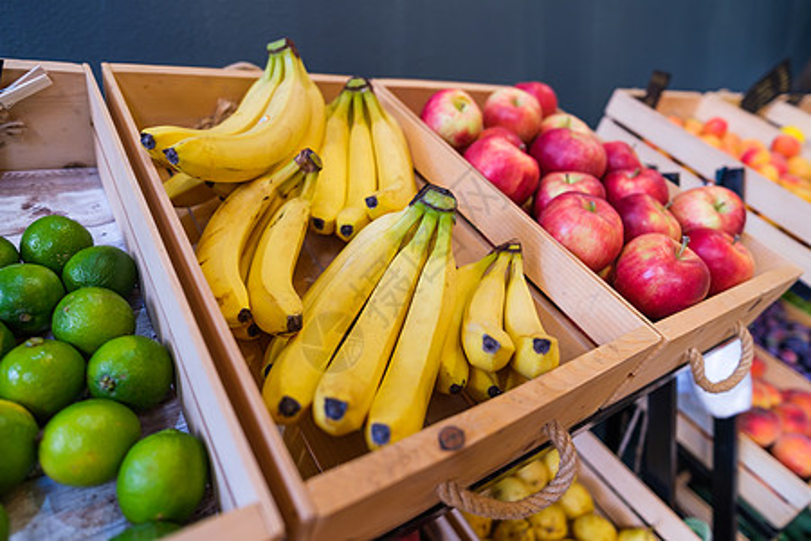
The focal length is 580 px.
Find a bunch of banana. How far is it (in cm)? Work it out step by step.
Pixel: (372, 329)
Endpoints: (319, 426), (444, 190)
Span in pixels = √((444 − 319)² + (426 − 190)²) = 267 px
True span ≈ 18.5 cm
Depth = focal length × true span / span in pixels = 580 × 18.5 / 267 = 40.2 cm
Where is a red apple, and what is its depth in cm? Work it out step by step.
Pixel: (660, 275)
Endpoints: (617, 262), (709, 289)
Span in pixels = √((709 − 617)² + (289 − 262)²) = 96 px
True span ≈ 8.3 cm
Depth = focal length × true span / span in pixels = 580 × 8.3 / 96 = 50.1 cm
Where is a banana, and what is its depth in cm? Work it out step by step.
Pixel: (417, 348)
Endpoints: (386, 444), (453, 213)
Span in pixels = √((453 − 386)² + (444 − 213)²) = 241 px
True span ≈ 16.0 cm
Depth = focal length × true span / span in pixels = 580 × 16.0 / 241 = 38.5 cm
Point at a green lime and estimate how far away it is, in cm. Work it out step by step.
Pixel: (87, 442)
Endpoints: (44, 471), (134, 413)
Span in pixels = √((134 − 44)² + (471 − 413)²) = 107 px
True span ≈ 6.0 cm
Depth = focal length × true span / span in pixels = 580 × 6.0 / 107 = 32.5 cm
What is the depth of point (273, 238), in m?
0.456
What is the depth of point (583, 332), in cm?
48.9
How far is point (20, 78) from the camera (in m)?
0.497
